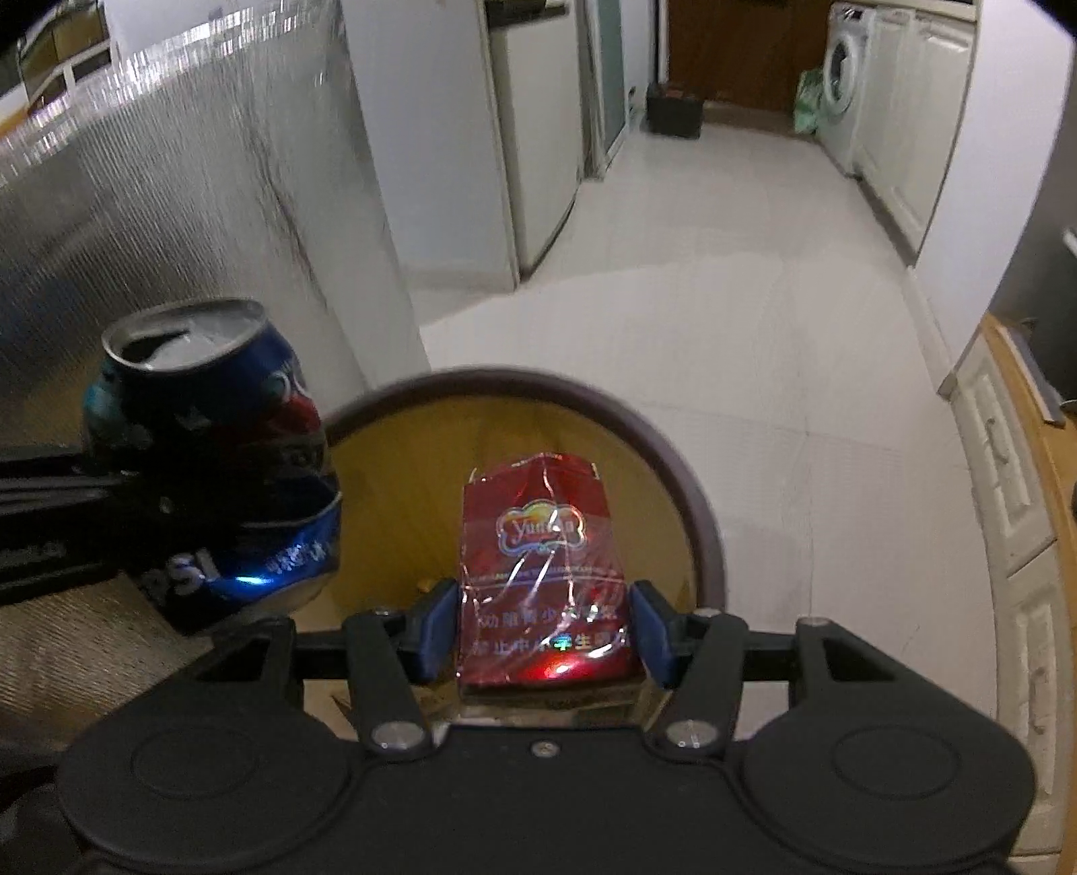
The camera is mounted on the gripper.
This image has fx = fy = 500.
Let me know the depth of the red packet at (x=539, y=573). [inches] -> The red packet at (x=539, y=573) sits about 5.2 inches away.
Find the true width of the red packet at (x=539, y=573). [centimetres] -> It measures about 4.4 centimetres.
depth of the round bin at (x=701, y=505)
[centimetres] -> Close to 22.3 centimetres.
